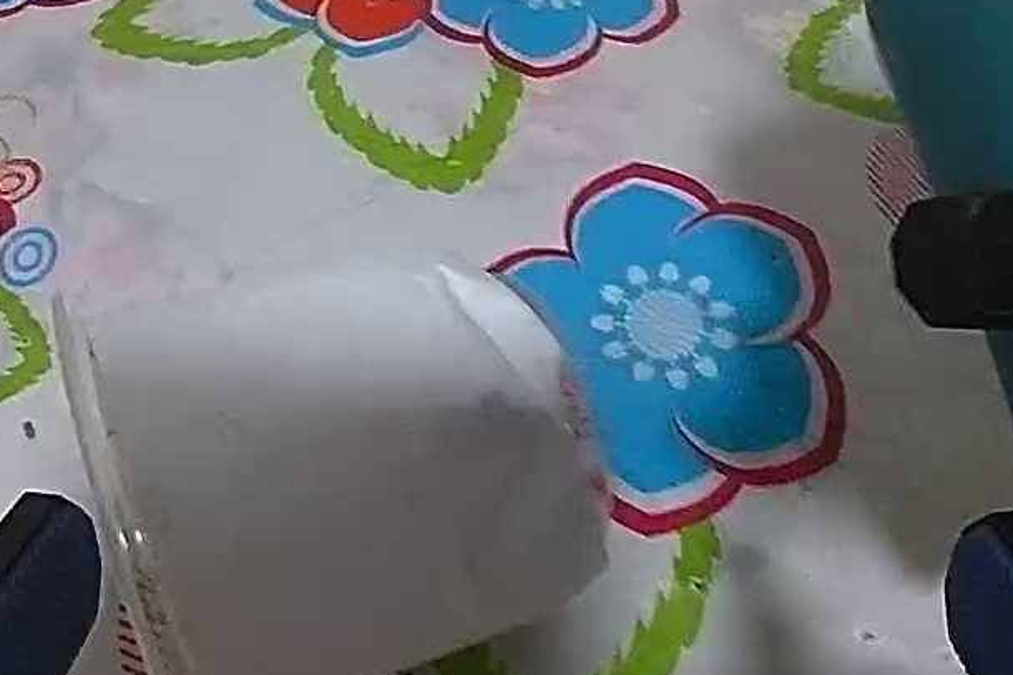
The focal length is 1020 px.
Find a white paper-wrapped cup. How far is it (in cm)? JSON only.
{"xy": [344, 479], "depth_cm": 12.7}
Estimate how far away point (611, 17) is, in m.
0.298
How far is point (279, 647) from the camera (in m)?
0.122
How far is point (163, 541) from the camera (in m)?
0.115
